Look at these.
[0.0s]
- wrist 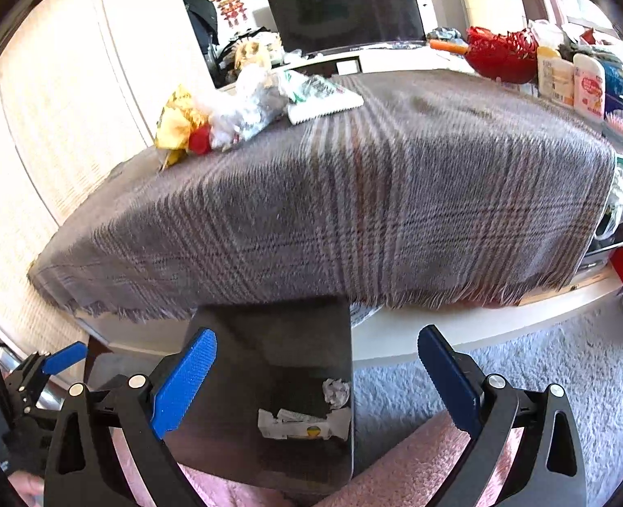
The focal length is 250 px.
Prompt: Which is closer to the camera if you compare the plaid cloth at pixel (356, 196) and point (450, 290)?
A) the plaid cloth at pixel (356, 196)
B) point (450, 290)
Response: A

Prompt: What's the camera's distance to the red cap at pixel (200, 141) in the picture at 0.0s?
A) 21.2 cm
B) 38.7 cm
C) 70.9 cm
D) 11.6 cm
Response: A

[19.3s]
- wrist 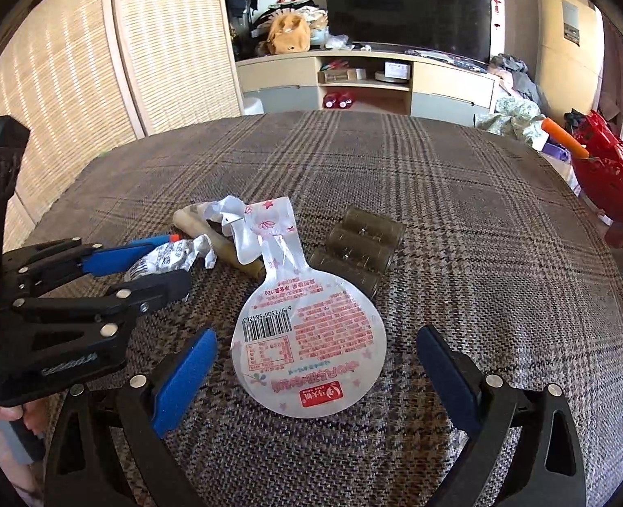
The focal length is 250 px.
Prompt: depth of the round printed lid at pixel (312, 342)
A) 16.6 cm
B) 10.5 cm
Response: B

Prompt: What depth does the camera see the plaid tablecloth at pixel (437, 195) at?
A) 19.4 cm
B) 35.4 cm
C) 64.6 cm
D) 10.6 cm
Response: A

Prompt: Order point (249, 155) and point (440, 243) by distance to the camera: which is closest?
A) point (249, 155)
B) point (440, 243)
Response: B

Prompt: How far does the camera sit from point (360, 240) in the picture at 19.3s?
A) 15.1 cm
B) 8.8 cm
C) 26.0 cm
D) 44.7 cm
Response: A

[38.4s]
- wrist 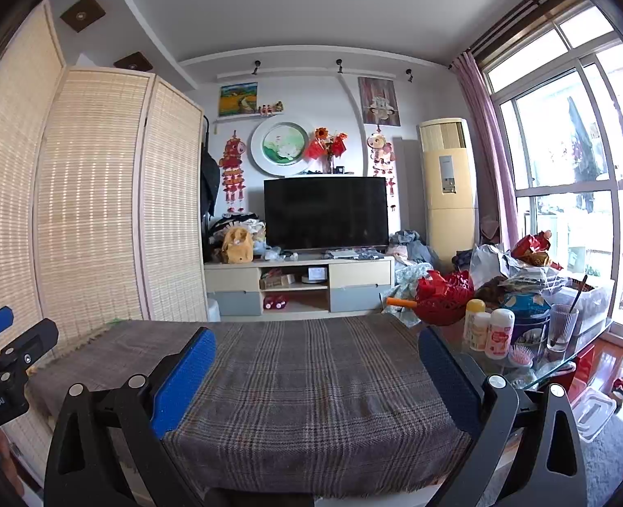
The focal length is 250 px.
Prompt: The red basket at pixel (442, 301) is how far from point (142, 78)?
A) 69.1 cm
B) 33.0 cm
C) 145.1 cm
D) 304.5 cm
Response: C

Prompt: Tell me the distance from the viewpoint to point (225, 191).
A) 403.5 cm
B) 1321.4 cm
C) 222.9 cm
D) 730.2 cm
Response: C

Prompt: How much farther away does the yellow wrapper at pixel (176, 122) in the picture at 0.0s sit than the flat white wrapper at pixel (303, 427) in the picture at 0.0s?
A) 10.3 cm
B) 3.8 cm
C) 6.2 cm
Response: B

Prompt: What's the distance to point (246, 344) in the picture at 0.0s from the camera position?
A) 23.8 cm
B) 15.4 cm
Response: A

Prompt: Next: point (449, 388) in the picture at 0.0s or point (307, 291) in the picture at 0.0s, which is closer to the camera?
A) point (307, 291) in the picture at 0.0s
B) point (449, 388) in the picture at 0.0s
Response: B

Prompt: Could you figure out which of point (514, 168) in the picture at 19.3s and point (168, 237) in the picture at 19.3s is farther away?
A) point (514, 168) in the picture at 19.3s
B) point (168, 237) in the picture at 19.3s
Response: A

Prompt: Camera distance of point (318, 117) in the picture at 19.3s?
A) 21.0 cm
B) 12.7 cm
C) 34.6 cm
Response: C

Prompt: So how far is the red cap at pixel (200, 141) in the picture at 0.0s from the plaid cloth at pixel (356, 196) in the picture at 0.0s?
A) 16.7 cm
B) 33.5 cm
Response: A

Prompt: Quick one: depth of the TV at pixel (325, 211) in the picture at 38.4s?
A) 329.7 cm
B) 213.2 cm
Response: B

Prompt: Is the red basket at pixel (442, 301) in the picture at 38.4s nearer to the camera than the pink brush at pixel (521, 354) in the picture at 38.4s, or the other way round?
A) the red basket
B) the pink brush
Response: B

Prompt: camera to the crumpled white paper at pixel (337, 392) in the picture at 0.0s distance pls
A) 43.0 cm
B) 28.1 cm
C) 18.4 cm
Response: C

